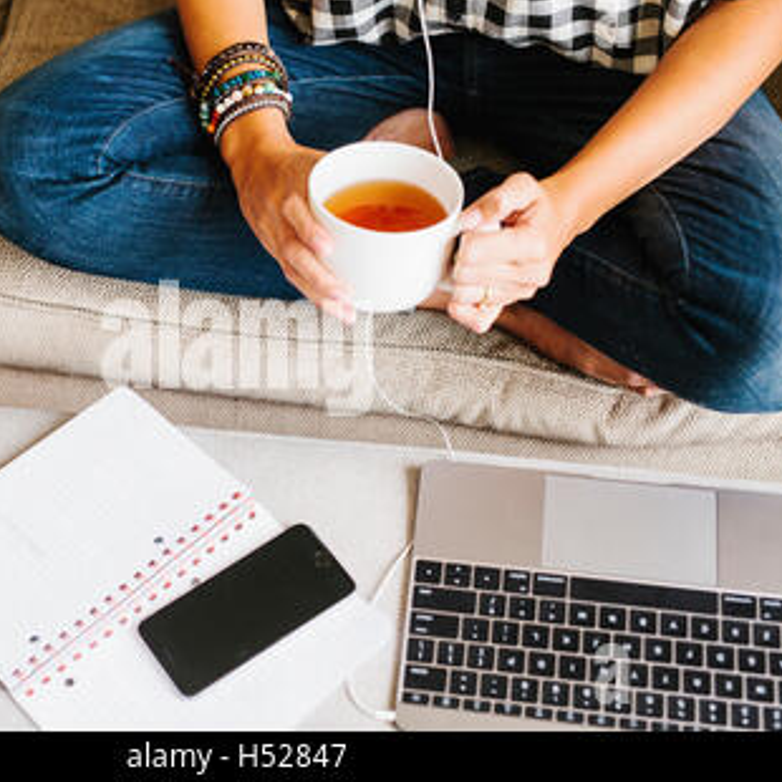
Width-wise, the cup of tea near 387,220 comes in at 0.100 m.
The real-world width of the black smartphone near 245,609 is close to 0.055 m.
